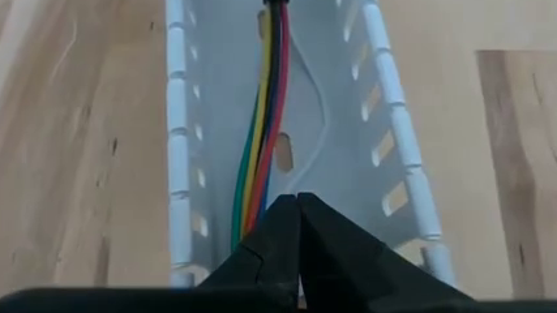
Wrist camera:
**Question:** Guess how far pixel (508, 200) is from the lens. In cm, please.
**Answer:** I'd say 11.8 centimeters.

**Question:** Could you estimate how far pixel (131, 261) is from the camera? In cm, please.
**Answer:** Approximately 11.5 centimeters.

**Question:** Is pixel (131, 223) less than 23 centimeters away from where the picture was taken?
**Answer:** yes

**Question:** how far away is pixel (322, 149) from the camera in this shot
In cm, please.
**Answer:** 13.3 centimeters or so.

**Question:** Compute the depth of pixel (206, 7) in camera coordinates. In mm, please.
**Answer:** 148 millimeters.

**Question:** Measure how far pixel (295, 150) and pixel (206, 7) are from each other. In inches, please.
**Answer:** I'd say 2.4 inches.

